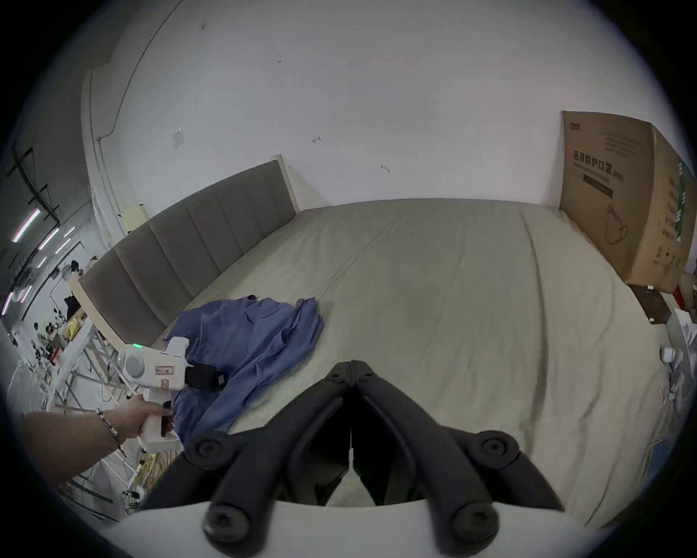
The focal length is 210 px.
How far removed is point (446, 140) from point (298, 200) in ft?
3.04

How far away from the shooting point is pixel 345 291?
494 millimetres

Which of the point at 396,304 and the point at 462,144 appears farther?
the point at 462,144

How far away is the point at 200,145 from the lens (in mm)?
1188

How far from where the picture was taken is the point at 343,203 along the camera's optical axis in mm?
1138

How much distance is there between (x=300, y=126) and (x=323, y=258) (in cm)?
84.1

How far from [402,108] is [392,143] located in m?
0.18

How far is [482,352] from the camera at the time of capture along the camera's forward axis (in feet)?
0.92

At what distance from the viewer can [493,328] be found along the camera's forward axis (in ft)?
1.01

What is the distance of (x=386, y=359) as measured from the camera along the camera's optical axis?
32.5cm

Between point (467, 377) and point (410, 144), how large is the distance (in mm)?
960

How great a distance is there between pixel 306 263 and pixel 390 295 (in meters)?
0.32

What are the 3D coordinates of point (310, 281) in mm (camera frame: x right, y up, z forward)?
(-103, -6, 561)

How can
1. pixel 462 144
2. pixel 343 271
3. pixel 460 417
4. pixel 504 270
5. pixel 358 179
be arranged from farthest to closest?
pixel 358 179
pixel 462 144
pixel 343 271
pixel 504 270
pixel 460 417

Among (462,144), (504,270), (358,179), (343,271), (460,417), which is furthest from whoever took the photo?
(358,179)

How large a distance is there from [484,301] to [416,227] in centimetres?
39.3

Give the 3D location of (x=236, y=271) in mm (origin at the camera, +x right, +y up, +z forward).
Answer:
(-446, 31, 747)

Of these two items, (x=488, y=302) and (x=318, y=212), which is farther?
(x=318, y=212)

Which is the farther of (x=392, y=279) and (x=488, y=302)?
(x=392, y=279)

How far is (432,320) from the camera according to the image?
1.193ft

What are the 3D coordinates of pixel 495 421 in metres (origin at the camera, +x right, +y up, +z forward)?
(0.202, -0.195, 0.190)

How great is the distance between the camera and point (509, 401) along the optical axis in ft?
0.66

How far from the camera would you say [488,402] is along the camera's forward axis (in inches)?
8.51
